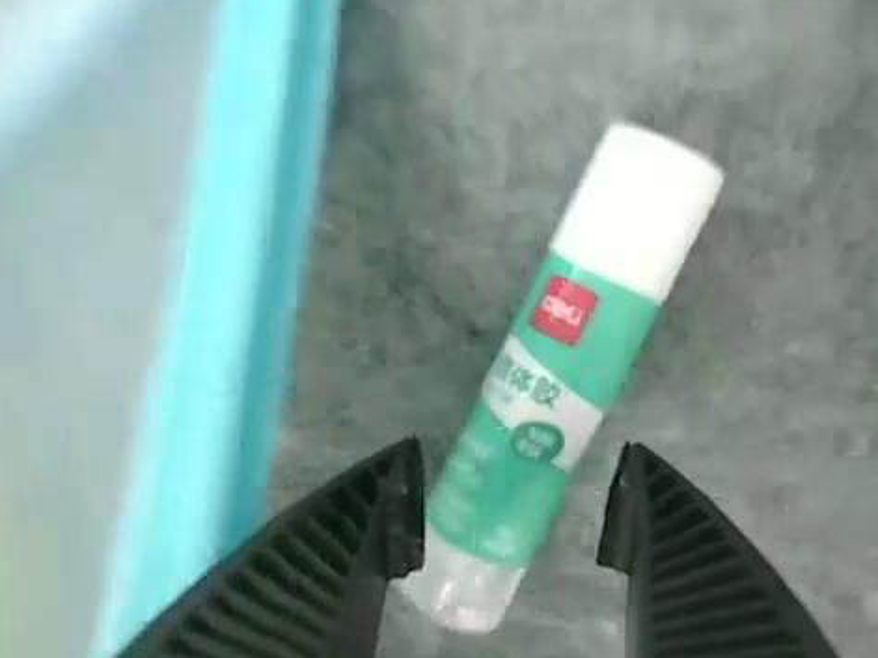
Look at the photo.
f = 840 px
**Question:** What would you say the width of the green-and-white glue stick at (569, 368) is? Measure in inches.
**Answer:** 0.8 in.

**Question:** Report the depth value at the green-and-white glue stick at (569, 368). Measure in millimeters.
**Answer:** 129 mm.

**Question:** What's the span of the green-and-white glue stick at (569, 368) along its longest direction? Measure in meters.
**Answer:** 0.085 m.

